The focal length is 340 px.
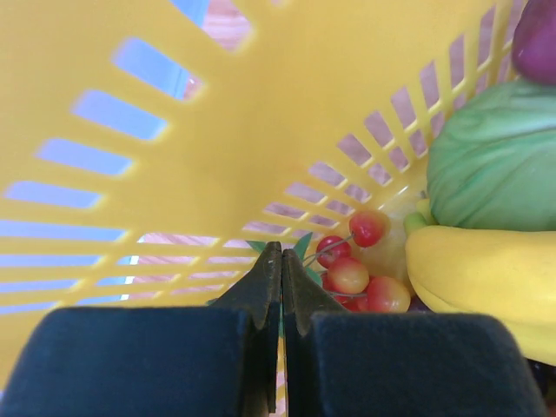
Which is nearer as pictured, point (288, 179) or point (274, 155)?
point (274, 155)

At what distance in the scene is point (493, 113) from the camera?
0.159 m

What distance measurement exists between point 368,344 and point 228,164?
0.102m

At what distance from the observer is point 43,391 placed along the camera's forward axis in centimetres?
2.9

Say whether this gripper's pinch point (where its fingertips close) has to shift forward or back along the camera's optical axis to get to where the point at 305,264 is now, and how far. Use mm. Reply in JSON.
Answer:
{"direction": "forward", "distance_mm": 75}

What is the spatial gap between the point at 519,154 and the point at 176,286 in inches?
6.69

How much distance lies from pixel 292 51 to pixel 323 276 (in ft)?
0.502

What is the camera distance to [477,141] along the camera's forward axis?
0.161 m

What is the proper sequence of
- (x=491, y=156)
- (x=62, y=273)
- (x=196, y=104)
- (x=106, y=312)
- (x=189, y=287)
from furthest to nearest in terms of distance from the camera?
(x=189, y=287), (x=491, y=156), (x=62, y=273), (x=196, y=104), (x=106, y=312)

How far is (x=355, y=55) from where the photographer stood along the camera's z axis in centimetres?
11.2

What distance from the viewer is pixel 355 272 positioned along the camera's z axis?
211 millimetres

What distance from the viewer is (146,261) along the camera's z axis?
14.3 centimetres

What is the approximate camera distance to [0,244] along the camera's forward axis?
10.1 cm

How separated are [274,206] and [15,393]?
14.1 centimetres

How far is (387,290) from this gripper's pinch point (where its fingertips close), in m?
0.087

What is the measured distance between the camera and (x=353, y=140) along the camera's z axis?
0.512ft

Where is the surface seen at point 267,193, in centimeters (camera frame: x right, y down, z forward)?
(-0.7, -0.8, 15.5)

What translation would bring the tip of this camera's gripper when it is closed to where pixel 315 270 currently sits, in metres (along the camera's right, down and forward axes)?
(0.022, 0.020, 0.075)

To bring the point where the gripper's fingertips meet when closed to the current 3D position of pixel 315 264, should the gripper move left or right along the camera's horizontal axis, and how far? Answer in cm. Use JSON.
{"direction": "right", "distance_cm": 2.2}

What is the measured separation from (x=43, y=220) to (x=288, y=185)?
9.6cm

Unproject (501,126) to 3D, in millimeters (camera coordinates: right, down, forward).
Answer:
(99, -39, 153)

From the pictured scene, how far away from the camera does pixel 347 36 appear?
0.340 ft

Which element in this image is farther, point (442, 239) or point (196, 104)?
point (442, 239)

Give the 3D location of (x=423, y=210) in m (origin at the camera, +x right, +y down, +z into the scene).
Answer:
(0.083, -0.001, 0.200)

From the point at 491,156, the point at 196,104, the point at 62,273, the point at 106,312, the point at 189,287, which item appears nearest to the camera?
the point at 106,312

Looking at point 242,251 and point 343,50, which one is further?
point 242,251

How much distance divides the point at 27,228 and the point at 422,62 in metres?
0.150
